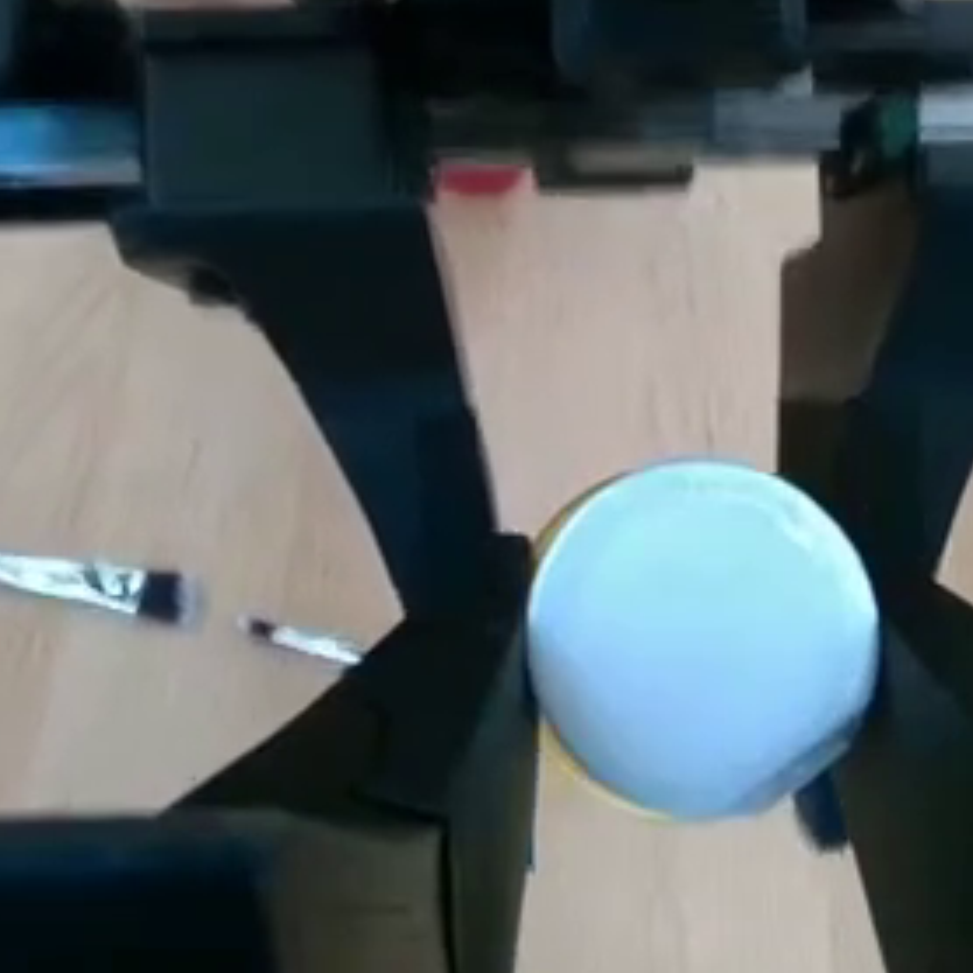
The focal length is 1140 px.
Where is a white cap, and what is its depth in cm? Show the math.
Location: (701, 631)
Edge pixels: (701, 463), (701, 817)
Size in pixels = 817 - 463 = 354 px
Real size ≈ 2.7 cm
Depth = focal length · real size / size in pixels = 1140 · 2.7 / 354 = 8.7 cm
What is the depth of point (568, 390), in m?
0.328
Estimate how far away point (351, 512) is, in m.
0.292
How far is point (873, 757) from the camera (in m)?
0.088
